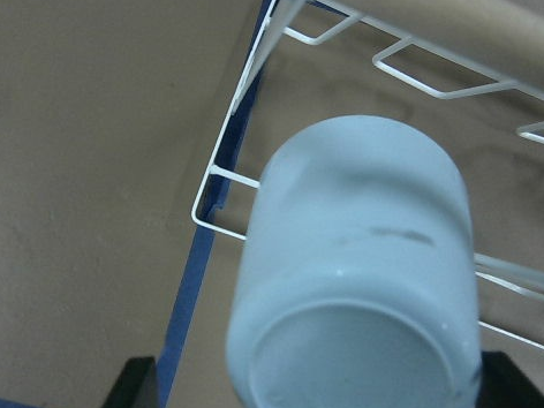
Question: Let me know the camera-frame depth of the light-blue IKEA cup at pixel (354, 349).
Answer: Approximately 115mm.

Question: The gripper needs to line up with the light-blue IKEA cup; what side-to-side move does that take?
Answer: 6mm to the right.

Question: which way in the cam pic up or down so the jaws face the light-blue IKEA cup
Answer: Up.

